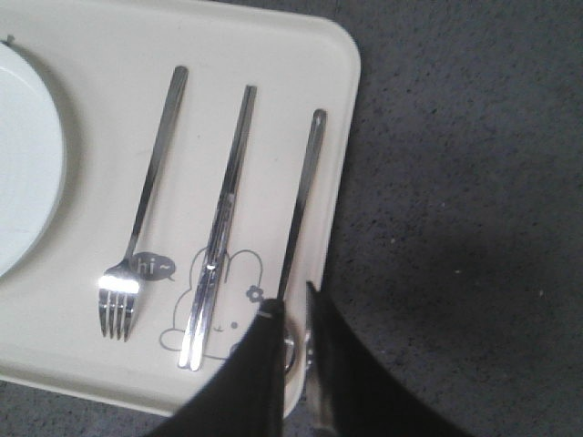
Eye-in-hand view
<question>Tell me: pixel (325, 424) or pixel (264, 88), which is nearer the camera?</question>
<answer>pixel (325, 424)</answer>
<question>Please report the distance between the lens and pixel (369, 181). (in mm)</question>
<answer>299 mm</answer>
<question>Estimate the distance from the camera to pixel (218, 255). (in mm)</question>
<answer>295 mm</answer>
